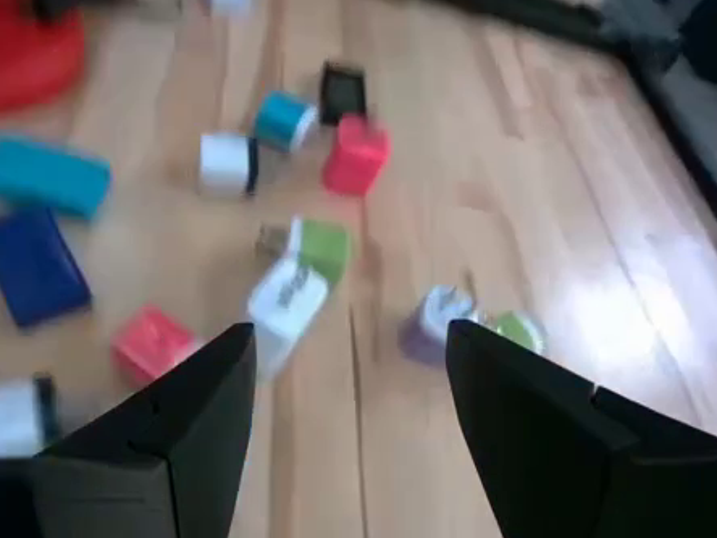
Query: how far the surface at <587, 399> from the surface at <661, 159>
(in inches)
Result: 21.3 in
Query: how far the surface at <226, 411> from the surface at <557, 386>
(in inches)
Result: 1.9 in
Query: how far the surface at <197, 204> from the surface at <205, 91>
(in inches)
Result: 4.2 in
Query: Which is nearer in depth, the surface at <197, 204> or the surface at <226, 411>?
Result: The surface at <226, 411>
Query: Which is further off, the surface at <587, 399> or the surface at <661, 159>?
Result: The surface at <661, 159>
Query: What's the camera depth reading for the surface at <557, 386>? (in inches)
Result: 3.1 in
Query: How far does the surface at <205, 91> lie from the point of view of this shot? (in inches)
Result: 14.5 in
Query: Estimate the distance between the camera and the surface at <412, 134>. (in inches)
Result: 16.6 in
